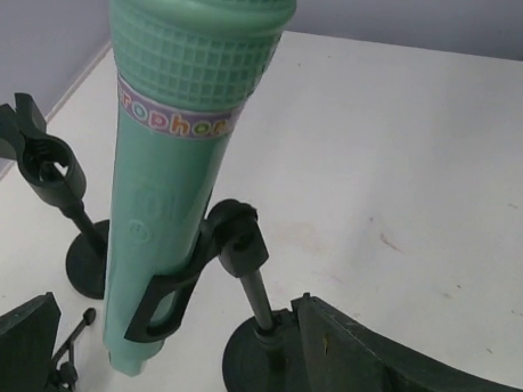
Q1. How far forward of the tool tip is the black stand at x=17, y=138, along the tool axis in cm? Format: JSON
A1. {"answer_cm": 22.1}

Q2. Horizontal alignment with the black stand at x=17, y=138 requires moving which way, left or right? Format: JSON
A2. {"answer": "left"}

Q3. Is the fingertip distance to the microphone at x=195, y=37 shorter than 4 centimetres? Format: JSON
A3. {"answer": false}

